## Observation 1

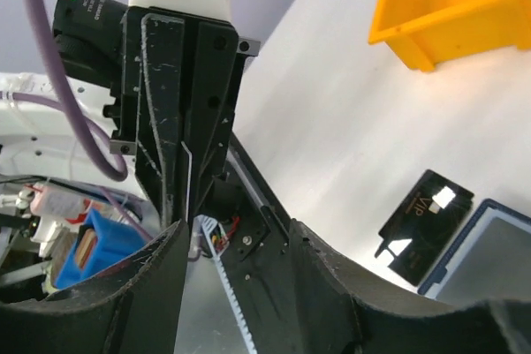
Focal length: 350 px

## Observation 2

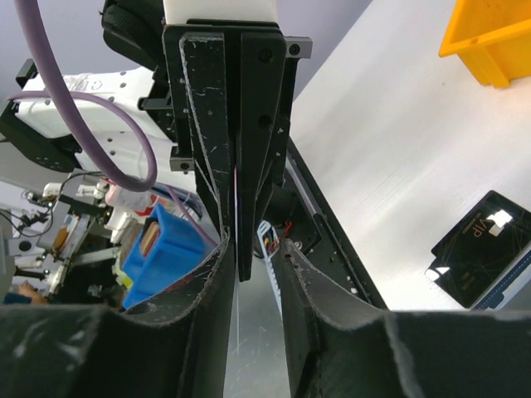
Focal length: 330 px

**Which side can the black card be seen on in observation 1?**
right

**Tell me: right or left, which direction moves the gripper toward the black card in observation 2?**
right

